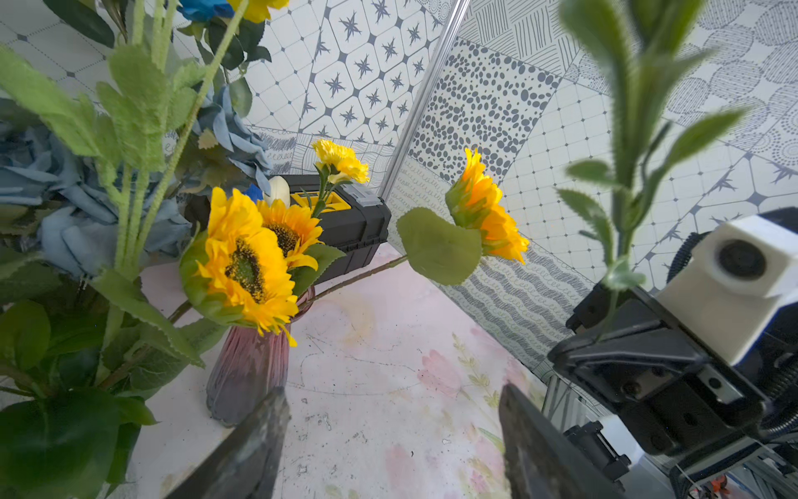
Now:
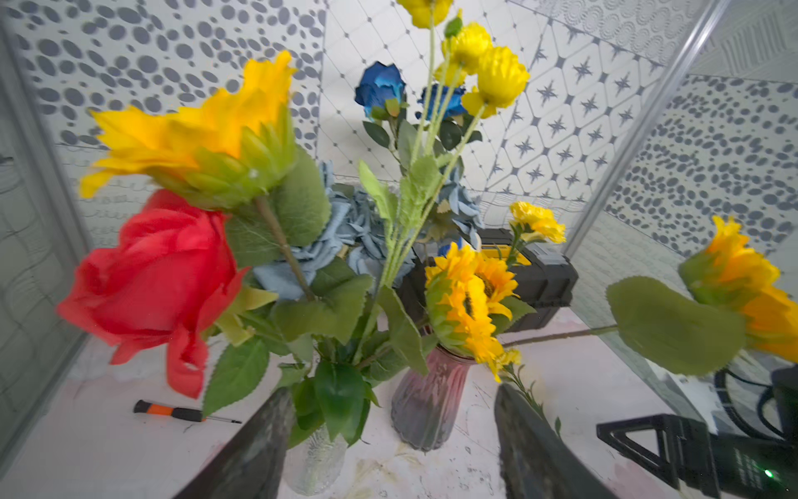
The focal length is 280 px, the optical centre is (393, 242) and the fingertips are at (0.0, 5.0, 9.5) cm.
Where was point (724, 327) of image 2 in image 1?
[471, 242]
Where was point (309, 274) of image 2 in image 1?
out of view
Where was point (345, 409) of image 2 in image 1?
[76, 459]
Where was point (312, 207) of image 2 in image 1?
out of view
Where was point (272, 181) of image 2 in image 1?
out of view
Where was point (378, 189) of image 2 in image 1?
[59, 104]
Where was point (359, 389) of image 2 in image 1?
[107, 418]
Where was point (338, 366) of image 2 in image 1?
[55, 400]
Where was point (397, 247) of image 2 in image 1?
[134, 201]
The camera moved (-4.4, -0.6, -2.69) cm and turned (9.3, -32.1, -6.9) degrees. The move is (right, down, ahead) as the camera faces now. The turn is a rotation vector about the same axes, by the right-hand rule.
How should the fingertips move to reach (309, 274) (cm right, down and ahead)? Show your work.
In image 1: out of view, so can't triangulate
Depth by eye: about 19.7 cm
Right of the camera: about -5.9 cm
Down from the camera: about 2.1 cm
From the fingertips = (right, down, depth) - fingertips = (-5.9, 2.1, 19.7) - (0.0, 5.0, 9.5) = (-5.9, -2.9, 10.2) cm
Between the fingers? no
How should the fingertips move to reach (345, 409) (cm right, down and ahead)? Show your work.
In image 1: (76, 459)
Lens distortion: small
With the camera's turn undone = (76, 459) rotated by (-9.3, 32.1, 6.9) degrees = (278, 422)
Disparity in x = 278 - 345 = -67 px
Pixels from centre = 278 - 393 = -115 px
Depth = (focal length * move right - pixels from centre * move ahead) / disparity = (280 * (-4.4) - (-115) * (-2.69)) / (-67) = (-1232 - 309.35) / (-67) = -1541.35 / (-67) = 23.0 cm
Right of the camera: about -4.0 cm
Down from the camera: about 12.9 cm
From the fingertips = (right, down, depth) - fingertips = (-4.0, 12.9, 23.0) - (0.0, 5.0, 9.5) = (-4.0, 7.9, 13.5) cm
Between the fingers? no
